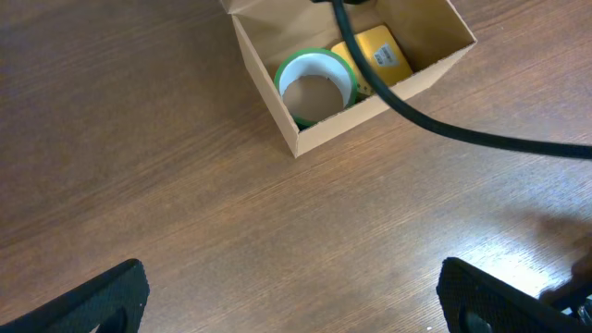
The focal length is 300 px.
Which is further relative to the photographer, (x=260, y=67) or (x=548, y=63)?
(x=548, y=63)

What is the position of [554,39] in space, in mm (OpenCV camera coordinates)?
(338, -168, 389)

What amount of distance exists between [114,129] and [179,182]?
0.348 ft

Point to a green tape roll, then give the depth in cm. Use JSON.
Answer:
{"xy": [314, 61], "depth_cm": 34.8}

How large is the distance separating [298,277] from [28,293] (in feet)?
0.99

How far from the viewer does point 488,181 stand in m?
0.36

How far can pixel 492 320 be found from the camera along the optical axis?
0.235 ft

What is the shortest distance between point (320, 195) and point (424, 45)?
0.684 ft

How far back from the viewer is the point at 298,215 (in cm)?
35.0

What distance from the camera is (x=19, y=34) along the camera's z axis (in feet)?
1.25

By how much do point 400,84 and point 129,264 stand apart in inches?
10.32

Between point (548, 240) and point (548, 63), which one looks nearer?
point (548, 240)

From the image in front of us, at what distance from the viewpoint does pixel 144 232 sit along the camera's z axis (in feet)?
1.13

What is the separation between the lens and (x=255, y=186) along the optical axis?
1.163 feet

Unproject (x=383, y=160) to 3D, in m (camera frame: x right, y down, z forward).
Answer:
(0.104, -0.008, 0.361)

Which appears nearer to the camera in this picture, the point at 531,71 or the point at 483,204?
the point at 483,204

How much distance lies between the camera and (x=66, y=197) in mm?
349

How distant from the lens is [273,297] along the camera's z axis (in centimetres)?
33.6
